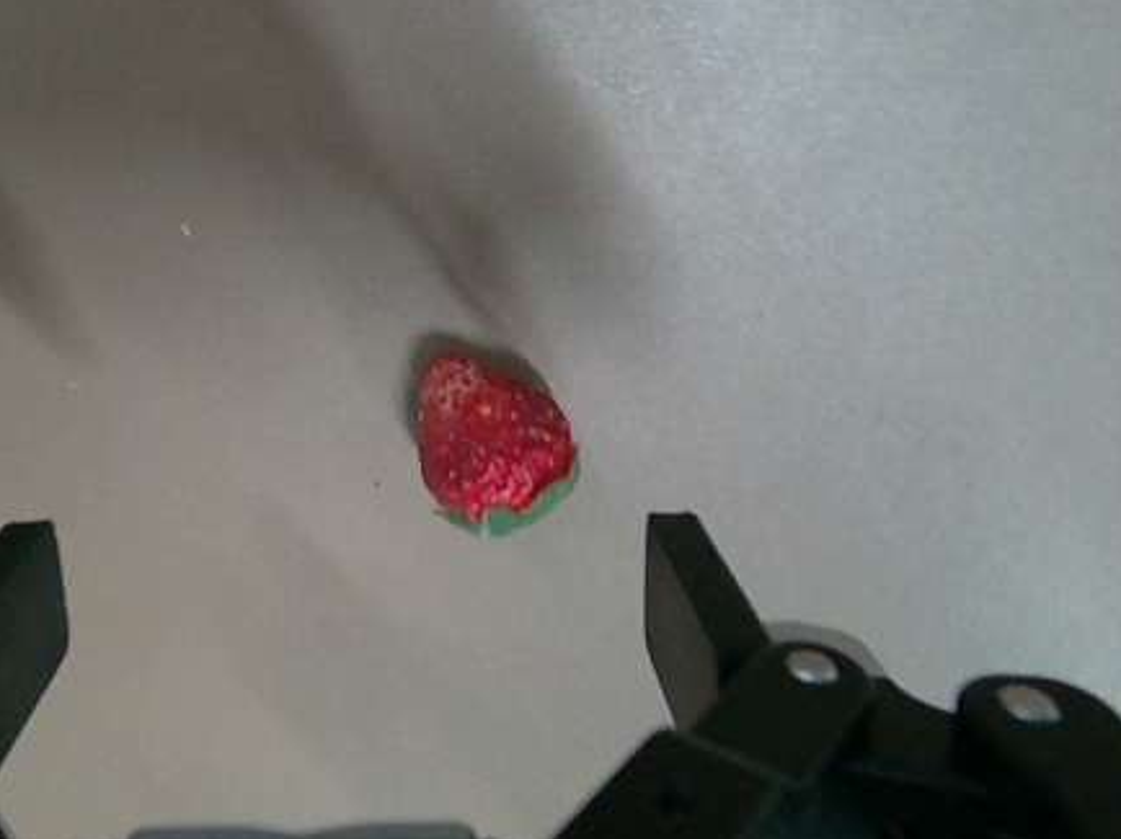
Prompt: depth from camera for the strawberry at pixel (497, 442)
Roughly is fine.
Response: I'd estimate 20 centimetres.

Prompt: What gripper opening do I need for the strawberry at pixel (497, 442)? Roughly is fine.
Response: About 3 centimetres, judging by the image.

